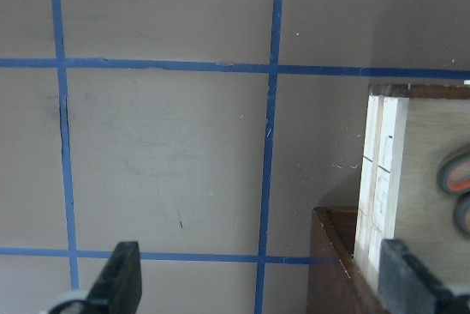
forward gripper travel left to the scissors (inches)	7
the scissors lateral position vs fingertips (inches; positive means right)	+7
